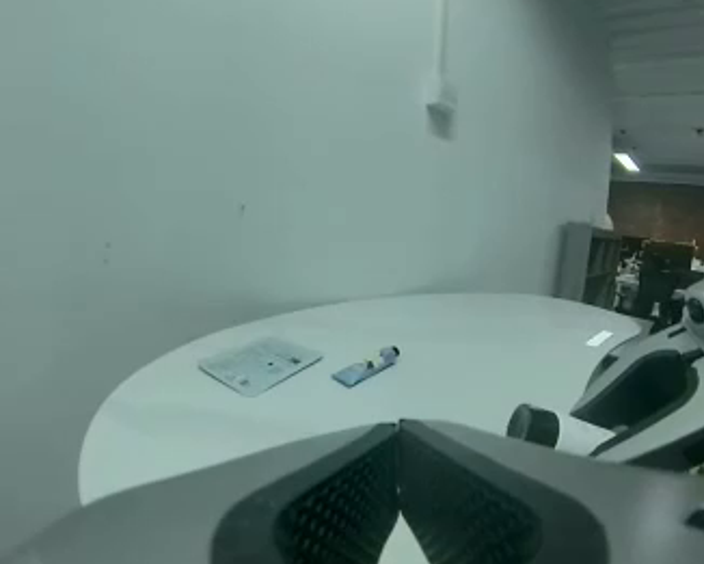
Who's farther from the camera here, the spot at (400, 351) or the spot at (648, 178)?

the spot at (648, 178)

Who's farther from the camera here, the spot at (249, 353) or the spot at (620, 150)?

the spot at (620, 150)

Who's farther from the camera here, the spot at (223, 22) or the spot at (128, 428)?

the spot at (223, 22)

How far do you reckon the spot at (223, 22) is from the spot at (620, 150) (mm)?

6051 mm

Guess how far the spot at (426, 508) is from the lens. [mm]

90 mm

